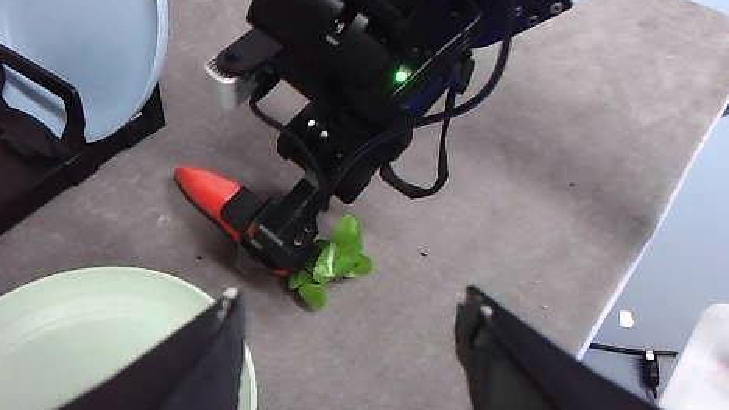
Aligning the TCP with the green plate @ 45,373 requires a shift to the left.
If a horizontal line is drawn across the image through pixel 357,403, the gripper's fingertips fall above it.
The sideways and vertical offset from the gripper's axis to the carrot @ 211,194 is 10.5cm to the left and 12.7cm down.
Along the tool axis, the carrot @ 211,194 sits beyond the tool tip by 36.5cm.
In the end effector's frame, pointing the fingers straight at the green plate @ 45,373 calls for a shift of 18.9cm to the left and 19.8cm down.
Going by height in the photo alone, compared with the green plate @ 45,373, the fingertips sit higher.
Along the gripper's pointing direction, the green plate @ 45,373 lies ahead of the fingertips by 24.9cm.
